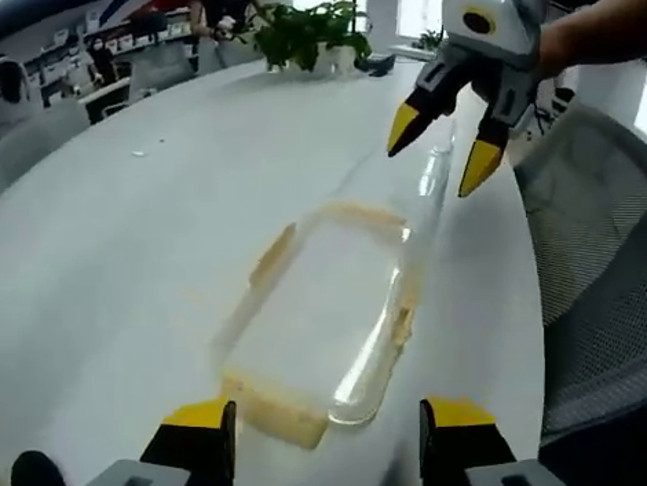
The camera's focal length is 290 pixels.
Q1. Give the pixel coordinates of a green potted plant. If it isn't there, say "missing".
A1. <302, 35>

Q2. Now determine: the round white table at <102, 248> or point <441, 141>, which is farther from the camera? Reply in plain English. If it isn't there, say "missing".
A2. Farther: point <441, 141>

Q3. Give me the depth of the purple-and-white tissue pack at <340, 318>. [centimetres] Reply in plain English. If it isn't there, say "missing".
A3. missing

